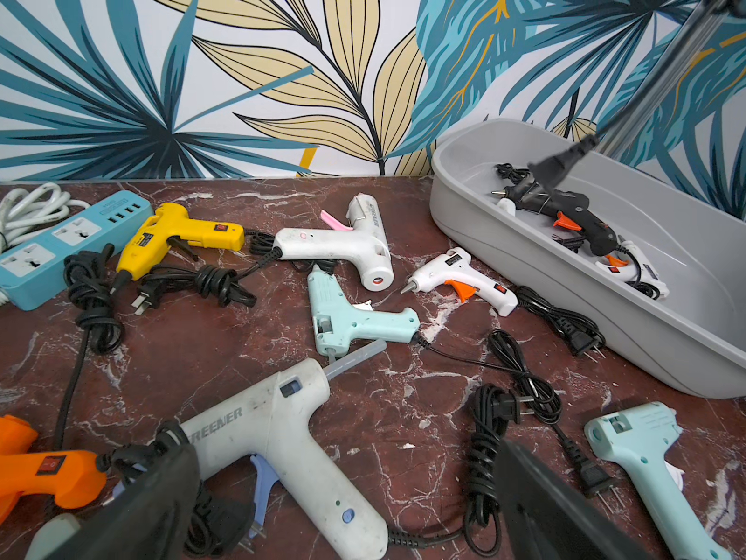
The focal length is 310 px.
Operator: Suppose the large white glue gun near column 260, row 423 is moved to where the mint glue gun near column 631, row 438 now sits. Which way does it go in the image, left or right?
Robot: right
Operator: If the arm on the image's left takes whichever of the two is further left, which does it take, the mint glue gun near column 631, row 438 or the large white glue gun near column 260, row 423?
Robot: the large white glue gun
